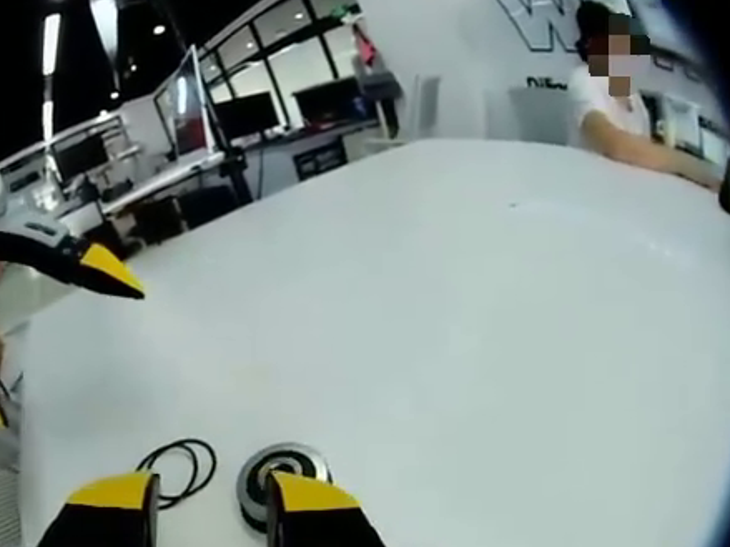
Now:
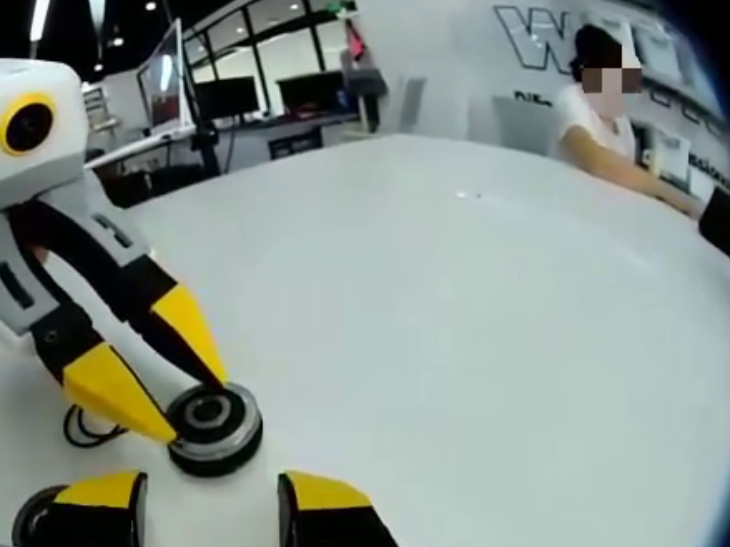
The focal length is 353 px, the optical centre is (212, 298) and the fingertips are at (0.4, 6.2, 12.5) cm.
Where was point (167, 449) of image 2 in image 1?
[239, 509]
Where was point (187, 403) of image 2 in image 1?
[259, 466]
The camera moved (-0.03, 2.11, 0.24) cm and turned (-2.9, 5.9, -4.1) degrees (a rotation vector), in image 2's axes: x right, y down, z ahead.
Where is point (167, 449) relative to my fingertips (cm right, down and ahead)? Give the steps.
Same point in image 1: (239, 509)
Lens distortion: too large to triangulate
Depth by eye ≈ 14.1 cm
Right of the camera ≈ -2.0 cm
Down from the camera ≈ 6.5 cm
Offset = (right, down, depth) − fingertips = (-2.0, 6.5, 14.1) − (0.4, 6.2, 12.5) = (-2.4, 0.3, 1.6) cm
Between the fingers? no
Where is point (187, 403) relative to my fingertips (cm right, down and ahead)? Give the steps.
Same point in image 1: (259, 466)
Lens distortion: too large to triangulate
Depth by eye ≈ 14.9 cm
Right of the camera ≈ -1.1 cm
Down from the camera ≈ 4.6 cm
Offset = (right, down, depth) − fingertips = (-1.1, 4.6, 14.9) − (0.4, 6.2, 12.5) = (-1.5, -1.6, 2.4) cm
Between the fingers? no
